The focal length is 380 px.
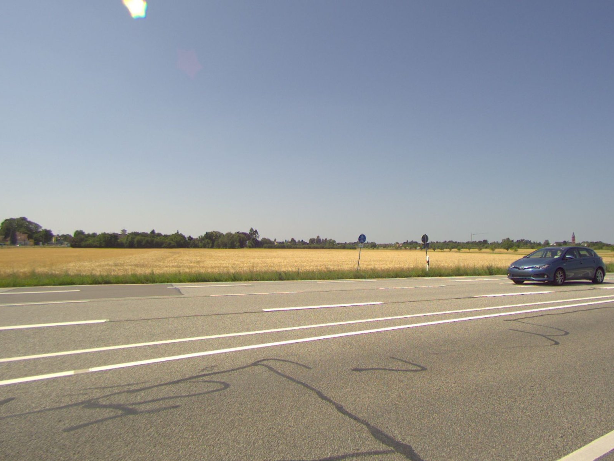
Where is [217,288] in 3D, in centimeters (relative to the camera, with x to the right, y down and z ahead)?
(-299, 184, 1253)

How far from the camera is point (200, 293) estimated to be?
10668 mm

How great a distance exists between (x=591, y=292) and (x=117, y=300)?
42.7 feet

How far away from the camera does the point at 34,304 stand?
28.1 ft

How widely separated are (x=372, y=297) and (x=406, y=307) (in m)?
1.72

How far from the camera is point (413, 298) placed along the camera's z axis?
9289 millimetres

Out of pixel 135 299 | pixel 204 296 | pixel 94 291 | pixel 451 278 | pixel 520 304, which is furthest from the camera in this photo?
pixel 451 278

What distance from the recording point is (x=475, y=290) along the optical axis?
11345 millimetres

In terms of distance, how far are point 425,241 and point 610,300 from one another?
1786 cm

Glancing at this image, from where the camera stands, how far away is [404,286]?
1279 cm

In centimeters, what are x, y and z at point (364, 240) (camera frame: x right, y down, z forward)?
(390, 67, 2555)

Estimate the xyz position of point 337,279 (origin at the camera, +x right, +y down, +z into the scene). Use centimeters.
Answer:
(133, 204, 1618)

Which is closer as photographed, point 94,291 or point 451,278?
point 94,291

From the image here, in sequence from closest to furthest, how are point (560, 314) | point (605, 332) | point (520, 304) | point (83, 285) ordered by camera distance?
point (605, 332) → point (560, 314) → point (520, 304) → point (83, 285)

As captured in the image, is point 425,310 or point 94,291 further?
point 94,291

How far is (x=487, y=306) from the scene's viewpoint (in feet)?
27.6

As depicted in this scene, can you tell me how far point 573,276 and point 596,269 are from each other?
5.07 feet

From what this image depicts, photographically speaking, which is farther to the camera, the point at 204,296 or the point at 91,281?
the point at 91,281

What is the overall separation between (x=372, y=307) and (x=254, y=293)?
384 centimetres

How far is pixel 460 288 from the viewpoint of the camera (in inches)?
475

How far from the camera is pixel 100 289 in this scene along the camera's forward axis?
11886mm

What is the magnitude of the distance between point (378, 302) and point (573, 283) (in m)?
9.55

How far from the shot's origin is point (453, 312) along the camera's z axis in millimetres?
7806
